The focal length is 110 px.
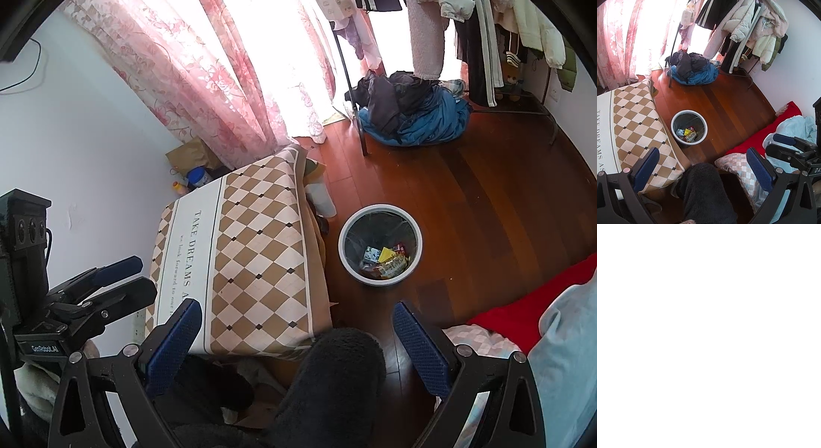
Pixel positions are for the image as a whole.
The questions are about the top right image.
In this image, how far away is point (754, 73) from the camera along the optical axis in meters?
1.79

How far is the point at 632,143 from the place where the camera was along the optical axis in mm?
350

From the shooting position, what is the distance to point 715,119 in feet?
3.76

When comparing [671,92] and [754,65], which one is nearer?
[671,92]

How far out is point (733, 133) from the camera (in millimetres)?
1139

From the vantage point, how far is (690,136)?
78.8cm

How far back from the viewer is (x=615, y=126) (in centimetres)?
34.5

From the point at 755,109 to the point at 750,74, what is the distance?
2.572 feet

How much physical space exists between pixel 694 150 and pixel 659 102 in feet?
1.94

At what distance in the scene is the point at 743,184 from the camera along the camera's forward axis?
1.407 feet

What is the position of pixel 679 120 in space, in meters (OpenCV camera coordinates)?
(-0.216, 0.059, 0.762)

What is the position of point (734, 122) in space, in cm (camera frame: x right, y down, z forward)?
(30.1, 12.5, 121.8)

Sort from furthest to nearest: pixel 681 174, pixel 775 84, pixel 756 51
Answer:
pixel 775 84
pixel 756 51
pixel 681 174

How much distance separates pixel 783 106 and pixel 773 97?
25.4 cm

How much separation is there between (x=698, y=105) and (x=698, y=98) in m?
0.10

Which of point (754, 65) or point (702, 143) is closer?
point (702, 143)

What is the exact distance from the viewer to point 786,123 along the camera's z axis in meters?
0.65
